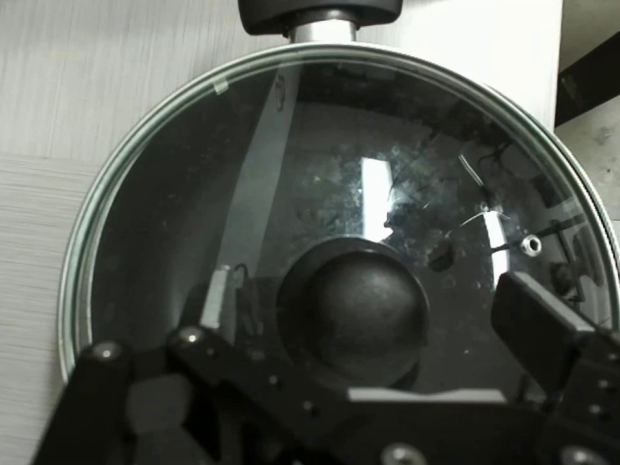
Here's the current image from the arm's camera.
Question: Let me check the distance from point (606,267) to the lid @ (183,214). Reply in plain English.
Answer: The distance from point (606,267) to the lid @ (183,214) is 19.7 cm.

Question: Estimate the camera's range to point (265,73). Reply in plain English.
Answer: As far as I can tell, point (265,73) is 22.4 cm from the camera.

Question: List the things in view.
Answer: Pan, glass lid, black knob, handle, gripper, light surface

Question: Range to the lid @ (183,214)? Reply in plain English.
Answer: In this image, the depth of the lid @ (183,214) is roughly 23.0 cm.

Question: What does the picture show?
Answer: A robot's gripper is held above a dark pan covered by a glass lid with a round black knob, resting on a light surface.

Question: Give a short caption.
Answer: Gripper above a glass-lidded pan

